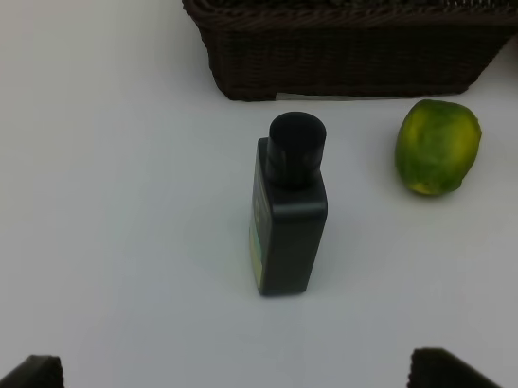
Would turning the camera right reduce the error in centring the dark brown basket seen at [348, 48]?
Yes
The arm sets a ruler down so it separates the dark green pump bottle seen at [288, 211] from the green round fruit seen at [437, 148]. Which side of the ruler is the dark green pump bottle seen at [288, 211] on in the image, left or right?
Left
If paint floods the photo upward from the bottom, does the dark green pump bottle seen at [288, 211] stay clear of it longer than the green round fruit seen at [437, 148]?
No
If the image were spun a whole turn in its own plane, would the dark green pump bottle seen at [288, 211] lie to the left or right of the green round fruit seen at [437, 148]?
Left
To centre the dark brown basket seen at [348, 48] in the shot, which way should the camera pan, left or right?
Right
